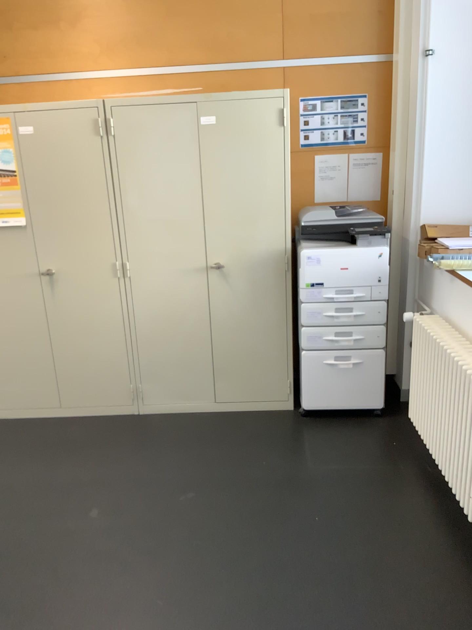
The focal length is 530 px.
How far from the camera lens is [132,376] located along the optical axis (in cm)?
334

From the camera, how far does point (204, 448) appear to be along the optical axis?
296 centimetres

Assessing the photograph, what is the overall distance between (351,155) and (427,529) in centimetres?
224

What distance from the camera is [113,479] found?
8.84ft

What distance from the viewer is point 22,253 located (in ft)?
10.4

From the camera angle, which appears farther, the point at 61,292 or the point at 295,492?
the point at 61,292

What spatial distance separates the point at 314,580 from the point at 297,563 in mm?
105

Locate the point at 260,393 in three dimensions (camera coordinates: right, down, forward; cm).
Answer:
(16, 54, 335)

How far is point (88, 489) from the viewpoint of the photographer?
8.61 ft

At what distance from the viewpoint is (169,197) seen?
119 inches

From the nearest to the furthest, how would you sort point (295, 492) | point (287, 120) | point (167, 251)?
point (295, 492), point (287, 120), point (167, 251)

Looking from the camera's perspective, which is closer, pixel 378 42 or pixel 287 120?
pixel 287 120

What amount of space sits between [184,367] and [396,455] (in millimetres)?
1342

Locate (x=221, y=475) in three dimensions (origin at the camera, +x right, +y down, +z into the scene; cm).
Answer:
(-7, 85, 269)

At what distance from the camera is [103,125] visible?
2.91 meters

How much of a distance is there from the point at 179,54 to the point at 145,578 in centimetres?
287

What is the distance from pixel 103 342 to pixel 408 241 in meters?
1.98

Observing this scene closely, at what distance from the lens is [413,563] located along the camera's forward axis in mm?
2061

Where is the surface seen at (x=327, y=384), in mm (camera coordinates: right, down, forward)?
(553, 455, 3172)

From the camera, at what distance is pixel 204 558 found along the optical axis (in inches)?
84.1

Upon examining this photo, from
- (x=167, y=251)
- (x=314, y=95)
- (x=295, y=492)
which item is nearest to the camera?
(x=295, y=492)

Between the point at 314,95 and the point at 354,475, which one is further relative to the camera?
the point at 314,95

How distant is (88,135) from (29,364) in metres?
1.46
